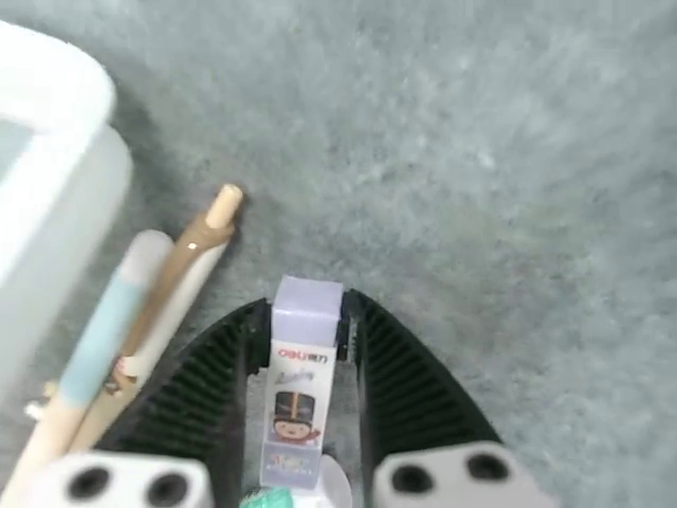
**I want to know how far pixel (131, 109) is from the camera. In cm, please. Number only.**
12

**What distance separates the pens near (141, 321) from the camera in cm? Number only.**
13

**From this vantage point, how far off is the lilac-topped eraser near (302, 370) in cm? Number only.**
12

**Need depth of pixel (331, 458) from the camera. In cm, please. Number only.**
16

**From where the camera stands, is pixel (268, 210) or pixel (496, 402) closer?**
pixel (268, 210)

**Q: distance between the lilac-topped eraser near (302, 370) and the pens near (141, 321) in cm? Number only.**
5

